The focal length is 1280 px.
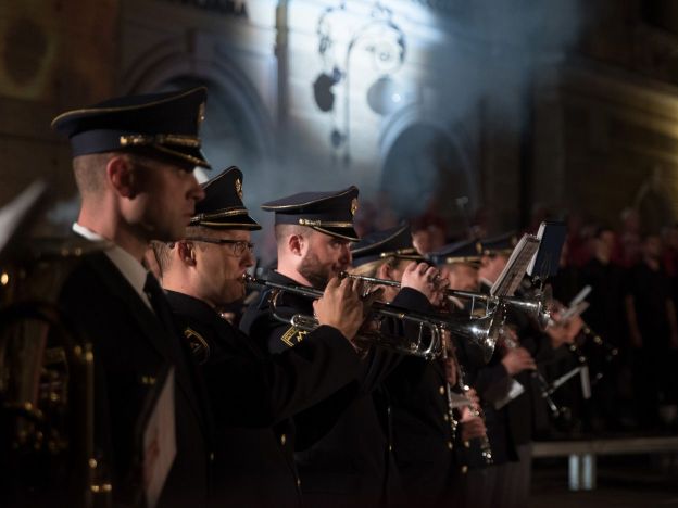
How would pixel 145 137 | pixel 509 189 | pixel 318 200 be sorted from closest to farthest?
pixel 145 137 < pixel 318 200 < pixel 509 189

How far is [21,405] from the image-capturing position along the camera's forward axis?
8.27ft

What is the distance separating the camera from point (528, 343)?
9.22 metres

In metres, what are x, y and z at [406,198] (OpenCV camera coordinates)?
(0.96, -0.79, 18.20)

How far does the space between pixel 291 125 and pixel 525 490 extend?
7.67m

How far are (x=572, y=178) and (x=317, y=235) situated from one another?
16.2m

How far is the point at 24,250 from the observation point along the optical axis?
250cm

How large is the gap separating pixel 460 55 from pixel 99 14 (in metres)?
7.40

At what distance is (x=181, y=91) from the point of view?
3.39 m

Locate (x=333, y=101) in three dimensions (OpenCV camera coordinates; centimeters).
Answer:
(-7, -191, 1608)

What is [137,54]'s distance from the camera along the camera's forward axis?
523 inches

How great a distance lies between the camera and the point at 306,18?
1560 cm

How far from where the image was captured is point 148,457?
106 inches

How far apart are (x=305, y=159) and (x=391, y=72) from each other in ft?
8.03

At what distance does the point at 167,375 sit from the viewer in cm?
275

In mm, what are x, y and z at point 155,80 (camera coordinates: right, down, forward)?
(-1929, -1826, 13498)

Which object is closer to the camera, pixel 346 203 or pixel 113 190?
pixel 113 190

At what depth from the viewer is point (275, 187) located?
14822 millimetres

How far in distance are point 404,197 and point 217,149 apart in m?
4.39

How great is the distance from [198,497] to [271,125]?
11.9 metres

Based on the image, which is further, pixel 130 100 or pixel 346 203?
pixel 346 203

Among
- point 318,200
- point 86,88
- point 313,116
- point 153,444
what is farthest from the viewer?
point 313,116

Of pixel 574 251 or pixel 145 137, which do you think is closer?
pixel 145 137
